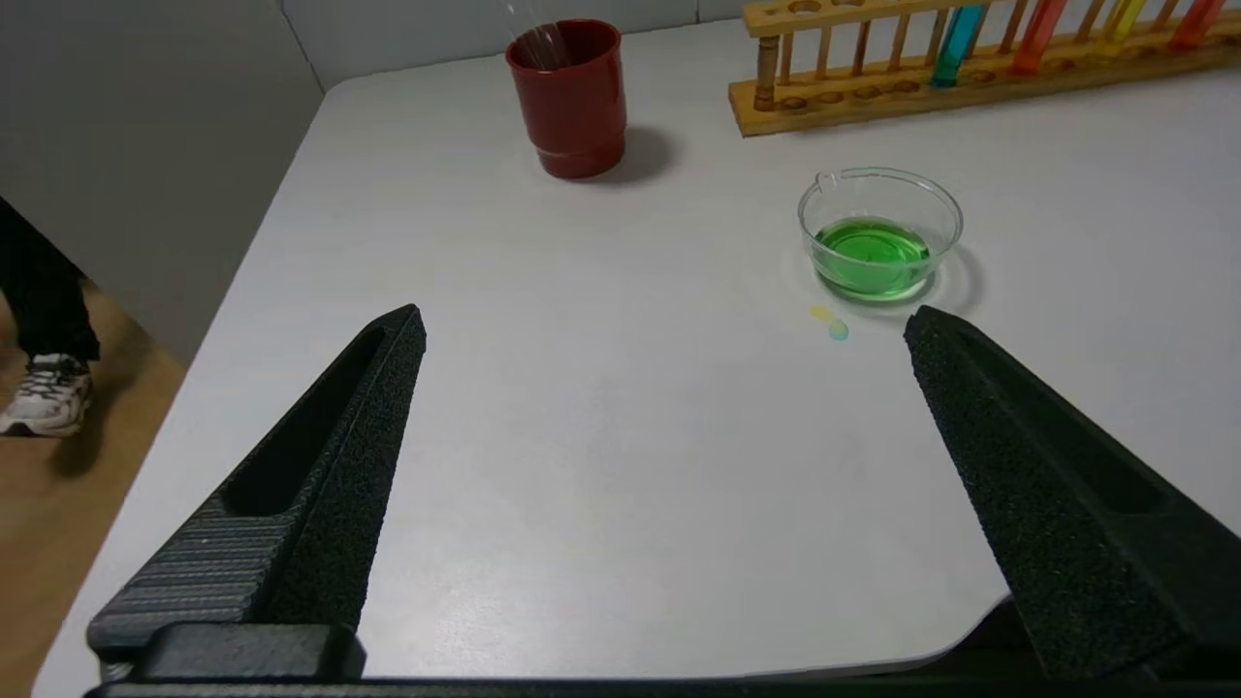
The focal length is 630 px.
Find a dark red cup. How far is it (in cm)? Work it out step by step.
Position in the image: (570, 98)
Endpoints: (522, 114), (622, 85)
Apparent size = √((622 - 522)² + (114 - 85)²) = 104 px
Actual size ≈ 7.3 cm
Depth = focal length × actual size / apparent size = 630 × 7.3 / 104 = 44.2 cm
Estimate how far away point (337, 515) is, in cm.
8.6
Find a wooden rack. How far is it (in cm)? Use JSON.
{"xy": [864, 90], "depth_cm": 49.4}
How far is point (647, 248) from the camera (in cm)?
41.9
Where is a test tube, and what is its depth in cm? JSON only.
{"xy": [954, 56], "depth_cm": 46.5}
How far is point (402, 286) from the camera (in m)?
0.423
